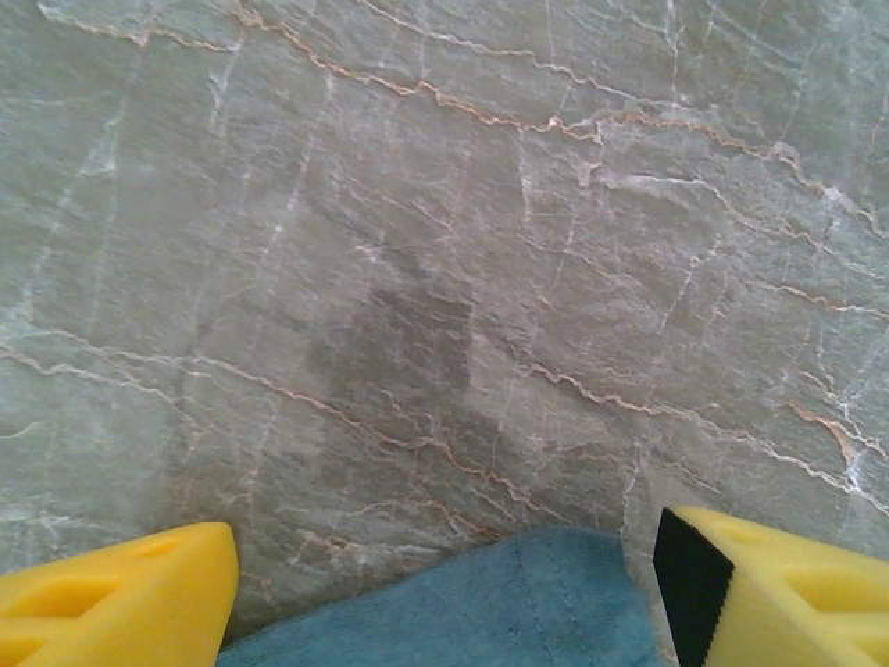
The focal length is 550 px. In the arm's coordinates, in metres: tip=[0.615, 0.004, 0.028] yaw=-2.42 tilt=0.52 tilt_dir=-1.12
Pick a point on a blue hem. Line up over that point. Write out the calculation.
Blue hem: at (486, 599)
Spot straight below the gripper: (439, 525)
Offset right in the image ≈ 0.009 m
Offset up in the image ≈ -0.014 m
Image right, in the arm's axes = (cos(yaw), sin(yaw)) = (cos(-2.42), sin(-2.42)) = (-0.751, -0.661)
Image up, in the arm's axes = (-sin(yaw), cos(yaw)) = (0.661, -0.751)
Move = offset right × image right + offset up × image up = 0.009 × (-0.751, -0.661) + (-0.014) × (0.661, -0.751) = (-0.016, 0.005) m
Goal = tip + move = (0.615, 0.004) + (-0.016, 0.005) = (0.599, 0.009) m
Length of the move = √((-0.016)² + 0.005²) = 0.017 m
Lined up already (within 0.02 m)? 0.017 < 0.02, so yes
